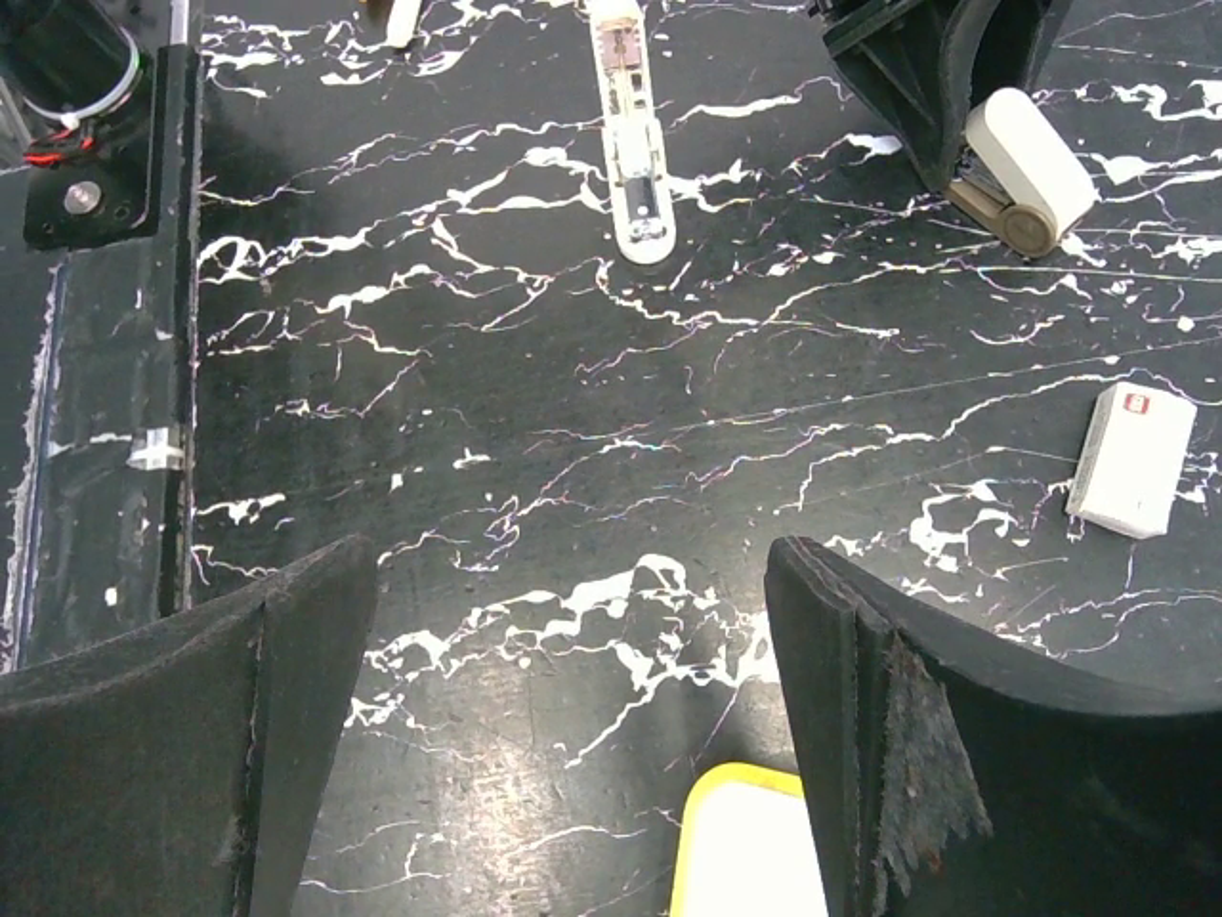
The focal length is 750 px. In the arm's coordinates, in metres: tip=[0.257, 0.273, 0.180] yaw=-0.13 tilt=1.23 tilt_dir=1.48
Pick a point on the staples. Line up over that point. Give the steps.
Staples: at (1127, 459)
Going straight down, the gripper lands at: (628, 643)
Error right in the image ≈ 0.195 m
Error up in the image ≈ 0.061 m
Image right, in the arm's axes = (cos(yaw), sin(yaw)) = (cos(-0.13), sin(-0.13)) = (0.992, -0.130)
Image up, in the arm's axes = (-sin(yaw), cos(yaw)) = (0.130, 0.992)
Move = error right · image right + error up · image up = 0.195 · (0.992, -0.130) + 0.061 · (0.130, 0.992) = (0.201, 0.035) m
Target = tip + move = (0.257, 0.273) + (0.201, 0.035) = (0.458, 0.308) m
Distance to move = √(0.201² + 0.035²) = 0.204 m
Lined up before moving (within 0.02 m)? 0.204 ≥ 0.02, so no
